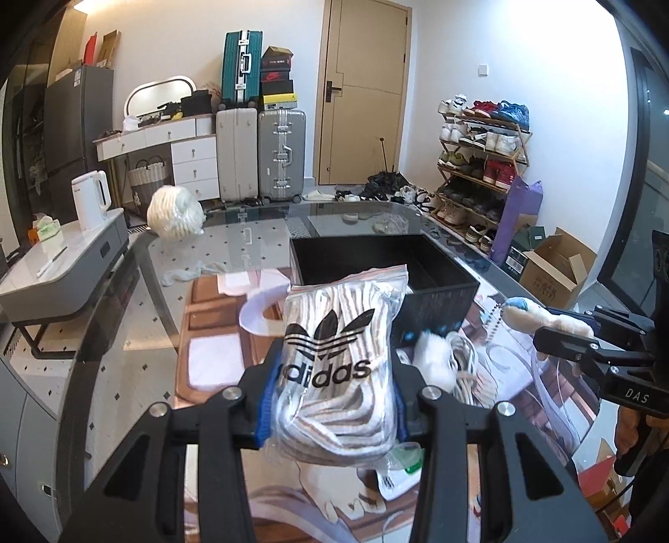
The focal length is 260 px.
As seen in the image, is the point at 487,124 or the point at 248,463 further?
the point at 487,124

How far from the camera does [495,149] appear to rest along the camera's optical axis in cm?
117.6

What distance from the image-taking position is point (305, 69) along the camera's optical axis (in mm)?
1714

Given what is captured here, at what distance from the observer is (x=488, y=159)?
4.301ft

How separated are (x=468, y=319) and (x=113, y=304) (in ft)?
1.612

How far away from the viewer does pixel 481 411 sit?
69mm

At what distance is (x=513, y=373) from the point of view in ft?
0.723

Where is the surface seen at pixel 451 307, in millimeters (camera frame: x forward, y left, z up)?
(236, -118, -29)

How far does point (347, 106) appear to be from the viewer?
2.042 meters

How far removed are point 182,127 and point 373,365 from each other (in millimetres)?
1961

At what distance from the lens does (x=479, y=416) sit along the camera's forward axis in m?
0.067

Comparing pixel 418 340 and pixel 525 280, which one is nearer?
pixel 418 340

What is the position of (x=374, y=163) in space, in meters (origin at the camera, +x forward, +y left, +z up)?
(2.453, -0.425, 1.183)

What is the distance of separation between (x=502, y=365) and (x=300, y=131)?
1867 millimetres

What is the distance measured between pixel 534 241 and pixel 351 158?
6.099 ft

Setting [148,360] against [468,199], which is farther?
[468,199]

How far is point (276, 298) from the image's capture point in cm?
30.9
